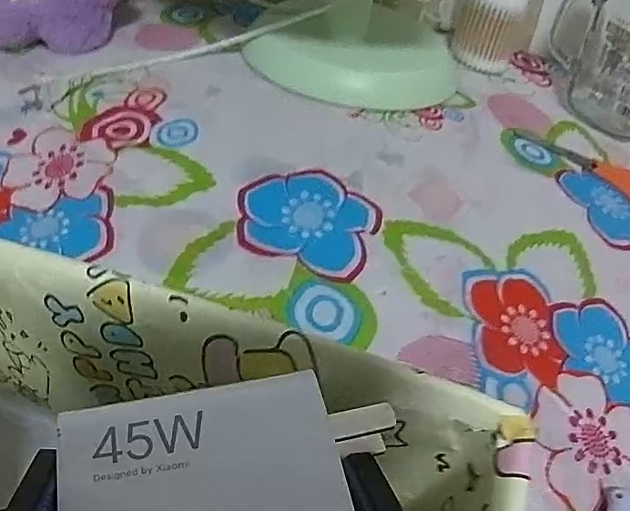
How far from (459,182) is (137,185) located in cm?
19.2

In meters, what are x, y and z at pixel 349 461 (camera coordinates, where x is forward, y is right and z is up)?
(0.105, 0.008, -0.040)

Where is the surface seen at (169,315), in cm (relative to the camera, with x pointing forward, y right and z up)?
(12.7, -3.4, -1.4)

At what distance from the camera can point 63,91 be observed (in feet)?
1.193

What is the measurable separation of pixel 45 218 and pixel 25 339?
5.78 inches

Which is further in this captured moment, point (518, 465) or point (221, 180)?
point (221, 180)

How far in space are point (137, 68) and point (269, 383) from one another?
1.143 feet

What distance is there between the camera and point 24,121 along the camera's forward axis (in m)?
0.333

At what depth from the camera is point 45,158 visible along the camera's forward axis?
1.011 feet

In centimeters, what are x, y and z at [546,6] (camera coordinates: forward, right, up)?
(49.1, 24.1, 25.0)

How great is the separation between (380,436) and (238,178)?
0.722ft

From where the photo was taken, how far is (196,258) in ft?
0.872

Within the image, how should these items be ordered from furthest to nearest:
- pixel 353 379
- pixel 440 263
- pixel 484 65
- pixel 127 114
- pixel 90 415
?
pixel 484 65, pixel 127 114, pixel 440 263, pixel 353 379, pixel 90 415

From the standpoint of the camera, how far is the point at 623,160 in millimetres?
406

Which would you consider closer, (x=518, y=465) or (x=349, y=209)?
(x=518, y=465)

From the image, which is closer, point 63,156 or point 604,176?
point 63,156

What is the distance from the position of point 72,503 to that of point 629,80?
46.7cm

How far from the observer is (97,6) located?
0.389 meters

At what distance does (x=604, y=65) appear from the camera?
39.5 cm

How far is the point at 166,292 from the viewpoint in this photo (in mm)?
127

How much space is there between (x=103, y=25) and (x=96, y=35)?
0.010 metres

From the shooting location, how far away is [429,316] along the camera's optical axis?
0.262 metres

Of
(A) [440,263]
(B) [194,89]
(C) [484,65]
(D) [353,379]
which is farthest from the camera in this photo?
(C) [484,65]
